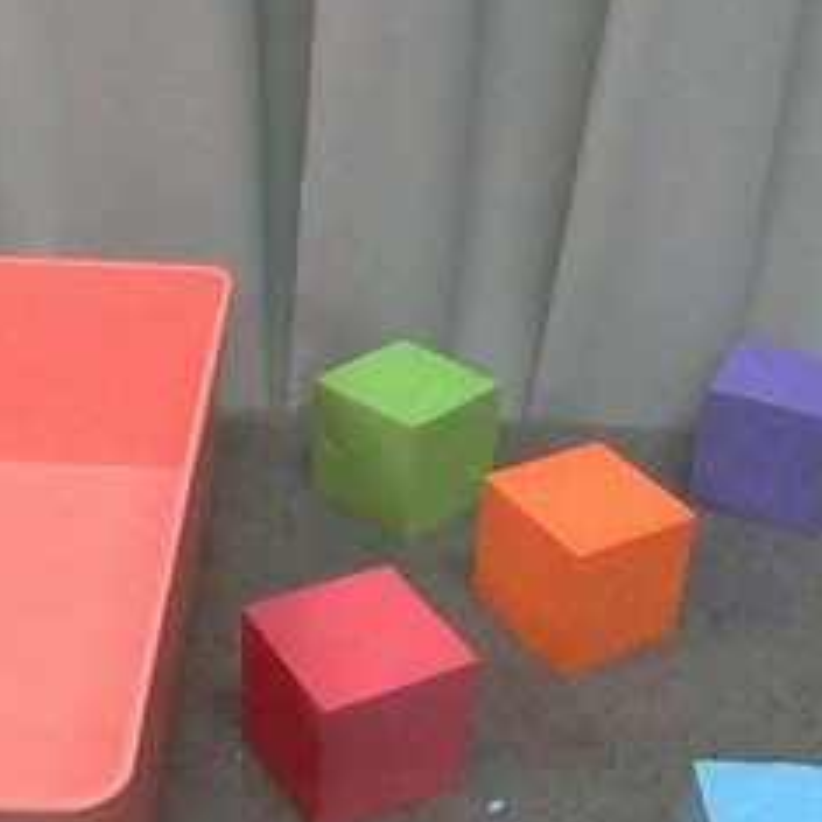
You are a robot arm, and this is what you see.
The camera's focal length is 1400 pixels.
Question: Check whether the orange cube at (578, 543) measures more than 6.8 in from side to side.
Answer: No

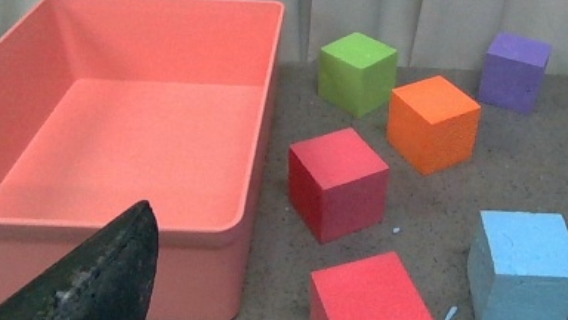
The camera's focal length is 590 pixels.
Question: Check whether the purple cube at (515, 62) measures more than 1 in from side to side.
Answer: Yes

